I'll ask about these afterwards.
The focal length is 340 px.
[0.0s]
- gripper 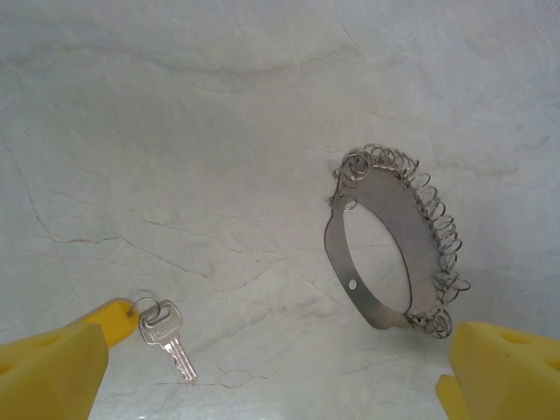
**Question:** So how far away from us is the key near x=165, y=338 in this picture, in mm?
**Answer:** 211 mm

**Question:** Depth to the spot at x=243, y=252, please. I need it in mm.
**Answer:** 242 mm

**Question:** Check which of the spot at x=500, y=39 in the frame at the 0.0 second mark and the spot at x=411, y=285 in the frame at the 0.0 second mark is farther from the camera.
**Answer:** the spot at x=500, y=39 in the frame at the 0.0 second mark

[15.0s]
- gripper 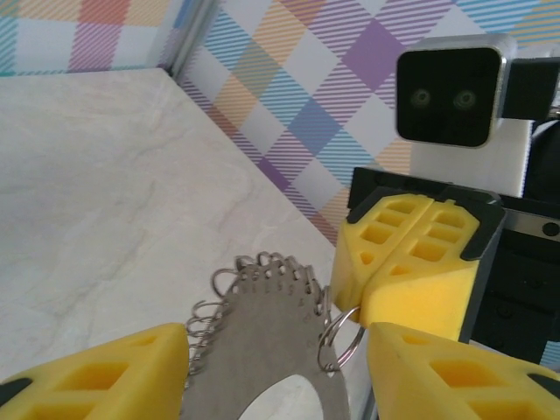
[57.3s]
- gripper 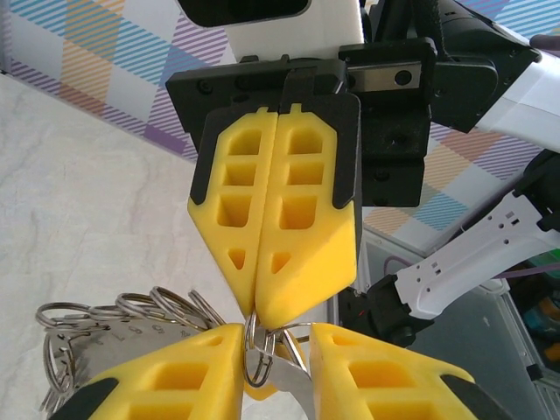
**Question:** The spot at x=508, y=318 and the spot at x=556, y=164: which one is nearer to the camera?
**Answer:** the spot at x=556, y=164

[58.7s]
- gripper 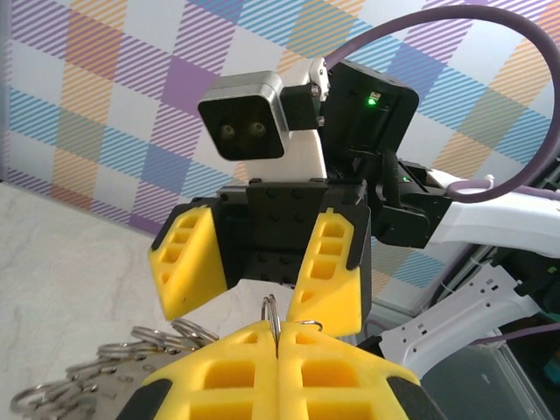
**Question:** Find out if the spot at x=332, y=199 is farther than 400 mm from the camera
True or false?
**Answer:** false

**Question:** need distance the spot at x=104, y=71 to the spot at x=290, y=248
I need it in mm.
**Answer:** 576 mm

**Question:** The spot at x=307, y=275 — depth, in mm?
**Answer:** 148 mm

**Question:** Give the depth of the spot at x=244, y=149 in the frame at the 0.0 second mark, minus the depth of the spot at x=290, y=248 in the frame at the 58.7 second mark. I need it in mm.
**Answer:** 33 mm

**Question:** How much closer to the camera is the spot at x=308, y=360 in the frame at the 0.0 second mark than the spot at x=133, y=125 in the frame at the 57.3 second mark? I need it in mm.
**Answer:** 455 mm

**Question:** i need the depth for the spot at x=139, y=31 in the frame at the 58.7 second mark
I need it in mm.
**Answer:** 578 mm

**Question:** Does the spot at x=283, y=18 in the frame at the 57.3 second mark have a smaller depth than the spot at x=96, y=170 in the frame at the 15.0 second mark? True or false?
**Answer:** true

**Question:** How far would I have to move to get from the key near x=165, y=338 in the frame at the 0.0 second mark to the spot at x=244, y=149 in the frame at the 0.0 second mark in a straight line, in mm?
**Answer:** 137 mm

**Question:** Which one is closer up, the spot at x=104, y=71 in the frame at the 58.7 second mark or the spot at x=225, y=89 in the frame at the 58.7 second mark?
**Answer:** the spot at x=225, y=89 in the frame at the 58.7 second mark

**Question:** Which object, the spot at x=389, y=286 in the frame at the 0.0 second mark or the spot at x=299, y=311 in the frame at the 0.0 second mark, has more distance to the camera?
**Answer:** the spot at x=389, y=286 in the frame at the 0.0 second mark

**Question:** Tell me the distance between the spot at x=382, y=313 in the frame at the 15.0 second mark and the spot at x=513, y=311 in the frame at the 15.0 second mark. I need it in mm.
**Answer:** 82 mm

